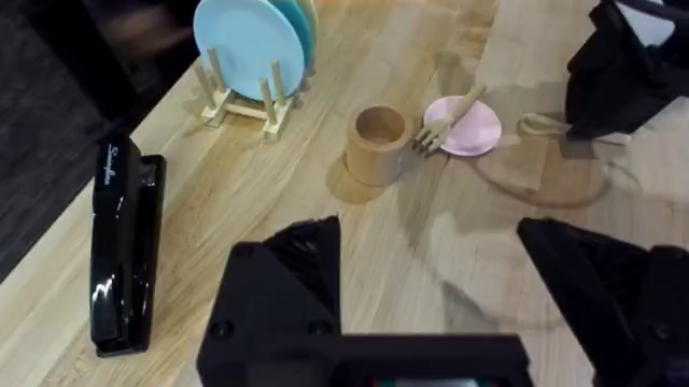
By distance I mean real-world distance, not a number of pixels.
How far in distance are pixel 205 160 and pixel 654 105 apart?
0.407m

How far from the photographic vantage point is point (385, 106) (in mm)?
357

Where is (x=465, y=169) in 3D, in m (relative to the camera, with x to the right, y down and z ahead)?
(0.124, -0.028, 0.391)

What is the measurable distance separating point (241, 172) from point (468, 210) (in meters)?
0.222

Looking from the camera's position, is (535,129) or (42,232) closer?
(535,129)

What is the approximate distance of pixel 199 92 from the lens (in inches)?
17.43

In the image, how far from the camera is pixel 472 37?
49.2 cm

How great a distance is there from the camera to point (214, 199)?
373 millimetres

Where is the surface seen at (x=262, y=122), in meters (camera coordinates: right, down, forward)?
(-0.085, -0.081, 0.421)

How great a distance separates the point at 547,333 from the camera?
12.28 inches

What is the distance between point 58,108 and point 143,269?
1498mm

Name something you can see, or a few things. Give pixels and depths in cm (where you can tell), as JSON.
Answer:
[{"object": "pink plate", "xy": [473, 128], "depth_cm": 41.0}, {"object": "brown container", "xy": [378, 144]}]

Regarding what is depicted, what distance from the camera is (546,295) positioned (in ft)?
1.076

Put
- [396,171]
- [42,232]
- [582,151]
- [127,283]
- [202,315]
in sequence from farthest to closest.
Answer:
[42,232]
[582,151]
[396,171]
[202,315]
[127,283]

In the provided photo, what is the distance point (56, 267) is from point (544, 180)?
0.454 m

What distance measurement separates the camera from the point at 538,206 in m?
0.370

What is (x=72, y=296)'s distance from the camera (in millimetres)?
325

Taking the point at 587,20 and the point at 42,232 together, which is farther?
the point at 42,232
